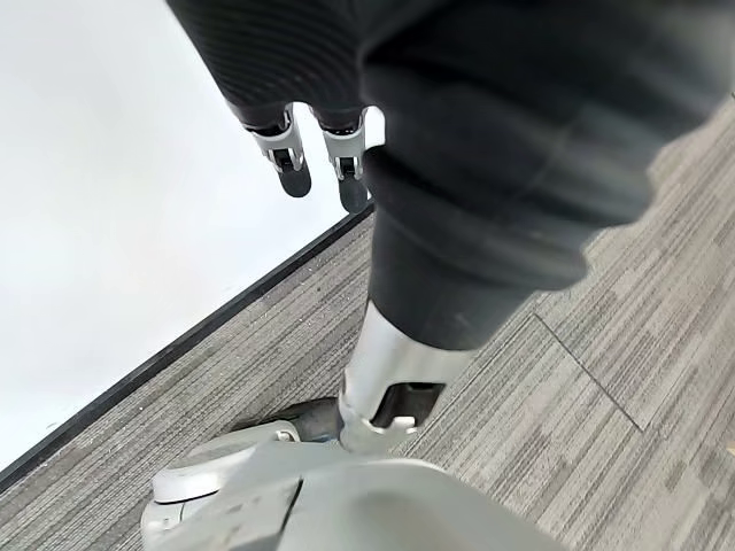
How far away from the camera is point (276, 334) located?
1.851ft

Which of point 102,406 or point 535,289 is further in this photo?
point 102,406

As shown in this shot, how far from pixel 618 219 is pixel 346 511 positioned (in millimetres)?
96

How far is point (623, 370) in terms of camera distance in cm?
68.3

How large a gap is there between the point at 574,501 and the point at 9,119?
81.7 cm

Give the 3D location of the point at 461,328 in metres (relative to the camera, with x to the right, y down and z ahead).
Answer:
(0.018, 0.007, 0.076)

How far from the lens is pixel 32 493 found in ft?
1.493

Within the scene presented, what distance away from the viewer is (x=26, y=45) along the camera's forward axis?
20.7 cm

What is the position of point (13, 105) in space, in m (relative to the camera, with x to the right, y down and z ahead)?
(-0.228, -0.119, 0.225)

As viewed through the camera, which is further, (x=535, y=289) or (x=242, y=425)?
(x=242, y=425)

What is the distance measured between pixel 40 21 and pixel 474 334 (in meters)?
0.298

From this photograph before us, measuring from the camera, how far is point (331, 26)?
0.223 feet

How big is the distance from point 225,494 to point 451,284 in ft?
0.633

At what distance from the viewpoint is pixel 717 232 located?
32.80 inches

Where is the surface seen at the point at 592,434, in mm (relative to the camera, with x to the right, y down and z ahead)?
(383, 249, 637)

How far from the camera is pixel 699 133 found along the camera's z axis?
2.960 feet

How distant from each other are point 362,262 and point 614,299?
0.512 meters

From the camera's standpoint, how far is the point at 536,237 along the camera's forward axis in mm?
61

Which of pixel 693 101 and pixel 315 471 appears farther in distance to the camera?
pixel 315 471

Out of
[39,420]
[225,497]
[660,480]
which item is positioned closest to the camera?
[225,497]

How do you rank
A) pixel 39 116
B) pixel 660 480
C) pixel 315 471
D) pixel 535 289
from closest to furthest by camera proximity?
1. pixel 535 289
2. pixel 315 471
3. pixel 39 116
4. pixel 660 480

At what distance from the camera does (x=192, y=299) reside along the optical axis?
0.490m

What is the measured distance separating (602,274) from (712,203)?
40.7 centimetres
